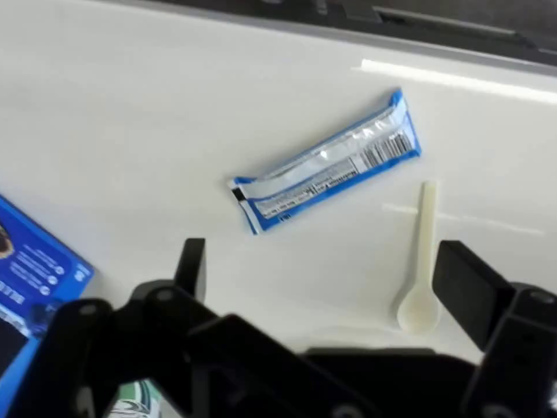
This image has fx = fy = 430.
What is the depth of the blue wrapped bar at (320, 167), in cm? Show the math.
Real span: about 13.4 cm
Opposite edges: (242, 209), (411, 120)
Span in the image = sqrt((411 - 242)^2 + (209 - 120)^2) = 191 px
Depth = focal length * real span / span in the image = 430 * 13.4 / 191 = 30.2 cm
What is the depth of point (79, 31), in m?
0.273
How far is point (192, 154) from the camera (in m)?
0.311
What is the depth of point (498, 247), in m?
0.335
